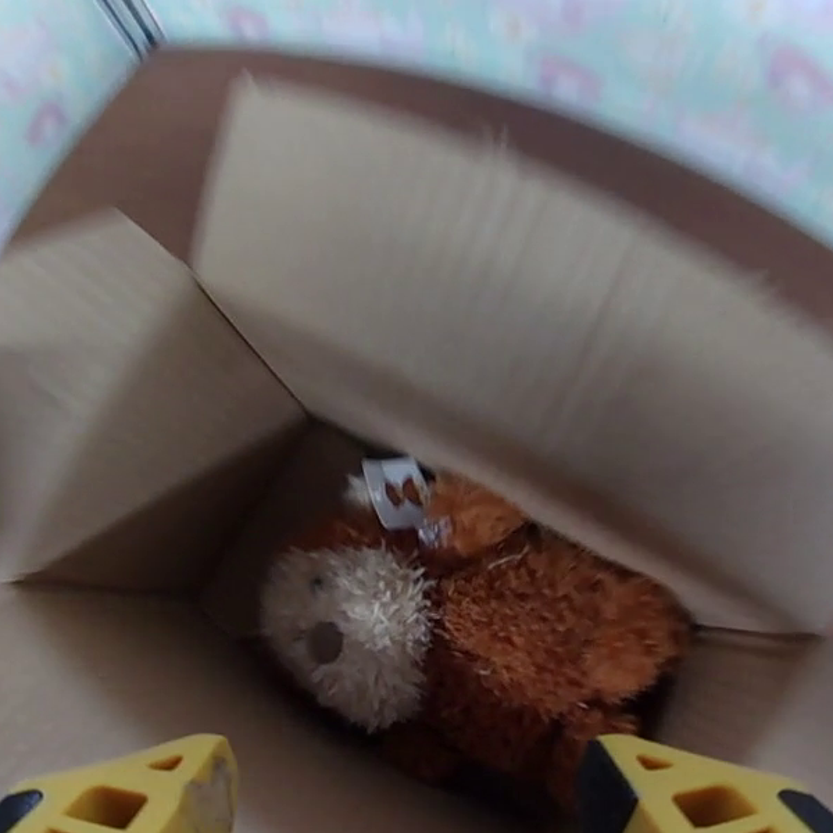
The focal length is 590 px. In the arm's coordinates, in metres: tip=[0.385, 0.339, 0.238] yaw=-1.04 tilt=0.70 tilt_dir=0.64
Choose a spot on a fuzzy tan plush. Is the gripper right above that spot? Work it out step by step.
Fuzzy tan plush: pixel (493, 646)
Going straight down, the gripper lands at: (454, 664)
Offset right in the image ≈ 0.015 m
Offset up in the image ≈ 0.008 m
Image right, in the arm's axes = (cos(yaw), sin(yaw)) = (cos(-1.04), sin(-1.04)) = (0.506, -0.862)
Image up, in the arm's axes = (-sin(yaw), cos(yaw)) = (0.862, 0.506)
Move = offset right * image right + offset up * image up = 0.015 * (0.506, -0.862) + 0.008 * (0.862, 0.506) = (0.014, -0.009) m
New position = tip + move = (0.385, 0.339) + (0.014, -0.009) = (0.399, 0.330) m
Length of the move = sqrt(0.014^2 + (-0.009)^2) = 0.017 m
Lined up (within 0.02 m)? 0.017 < 0.02, so yes
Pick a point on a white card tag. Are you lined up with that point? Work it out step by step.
White card tag: pixel (396, 485)
Going straight down, the gripper lands at: (454, 664)
Offset right in the image ≈ -0.025 m
Offset up in the image ≈ 0.075 m
Image right, in the arm's axes = (cos(yaw), sin(yaw)) = (cos(-1.04), sin(-1.04)) = (0.506, -0.862)
Image up, in the arm's axes = (-sin(yaw), cos(yaw)) = (0.862, 0.506)
Move = offset right * image right + offset up * image up = -0.025 * (0.506, -0.862) + 0.075 * (0.862, 0.506) = (0.052, 0.059) m
New position = tip + move = (0.385, 0.339) + (0.052, 0.059) = (0.437, 0.398) m
Length of the move = sqrt(0.052^2 + 0.059^2) = 0.079 m
Lined up (within 0.02 m)? 0.079 >= 0.02, so no
